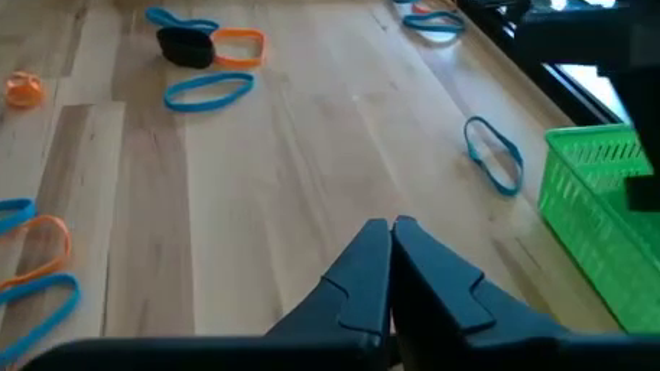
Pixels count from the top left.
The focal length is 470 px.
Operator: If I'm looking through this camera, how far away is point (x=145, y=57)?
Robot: In this image, the depth of point (x=145, y=57) is roughly 41.0 cm.
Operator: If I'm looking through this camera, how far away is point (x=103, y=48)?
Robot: In this image, the depth of point (x=103, y=48) is roughly 41.3 cm.
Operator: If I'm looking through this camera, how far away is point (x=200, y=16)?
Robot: In this image, the depth of point (x=200, y=16) is roughly 47.2 cm.
